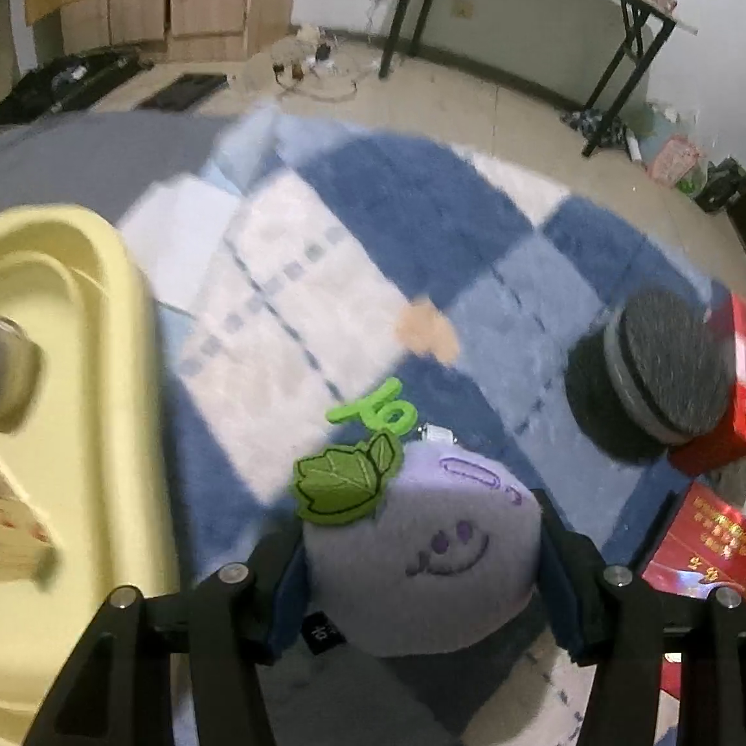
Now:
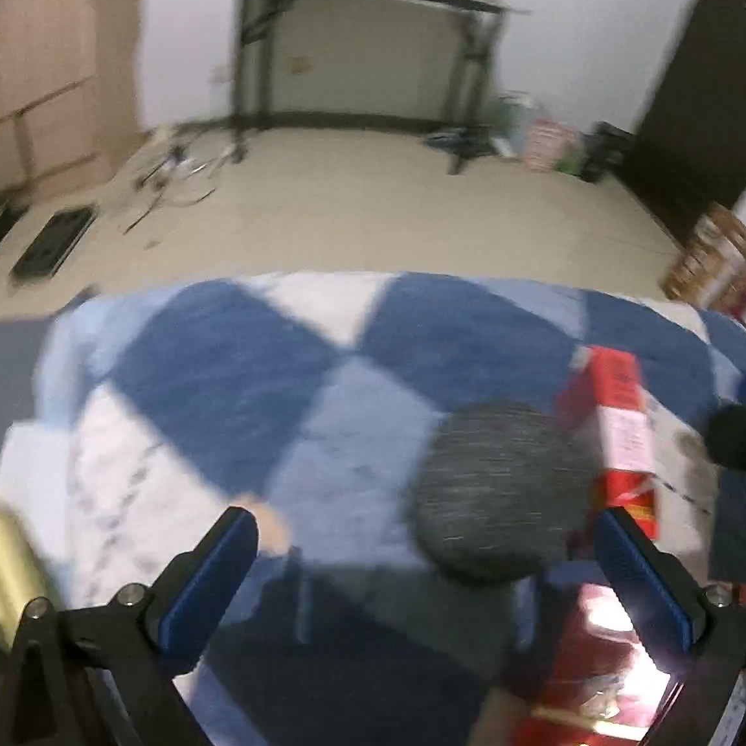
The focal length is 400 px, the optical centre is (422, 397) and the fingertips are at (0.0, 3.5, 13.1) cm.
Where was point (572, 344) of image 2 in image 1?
[700, 305]
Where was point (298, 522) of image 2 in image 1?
[472, 341]
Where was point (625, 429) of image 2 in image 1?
out of view
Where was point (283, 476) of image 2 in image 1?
[466, 299]
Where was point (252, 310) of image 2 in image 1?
[453, 165]
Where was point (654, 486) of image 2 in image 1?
out of view
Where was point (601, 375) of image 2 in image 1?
[737, 312]
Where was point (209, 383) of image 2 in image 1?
[405, 204]
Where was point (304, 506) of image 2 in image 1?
[481, 330]
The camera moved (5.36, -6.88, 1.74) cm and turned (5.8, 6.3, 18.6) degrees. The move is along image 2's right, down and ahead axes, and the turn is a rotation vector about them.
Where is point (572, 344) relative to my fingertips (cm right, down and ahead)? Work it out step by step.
Match in image 1: (700, 305)
Lens distortion: too large to triangulate
Depth ≈ 25.5 cm
Right of the camera ≈ 10.1 cm
Down from the camera ≈ -3.5 cm
From the fingertips = (right, down, depth) − fingertips = (10.1, -3.5, 25.5) − (0.0, 3.5, 13.1) = (10.1, -7.0, 12.4) cm
Between the fingers? no
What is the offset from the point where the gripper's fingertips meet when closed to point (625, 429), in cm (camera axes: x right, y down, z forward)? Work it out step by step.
Match in image 1: out of view, so can't triangulate
Depth ≈ 16.7 cm
Right of the camera ≈ 9.4 cm
Down from the camera ≈ 1.5 cm
From the fingertips = (right, down, depth) − fingertips = (9.4, 1.5, 16.7) − (0.0, 3.5, 13.1) = (9.4, -2.0, 3.6) cm
Between the fingers? no
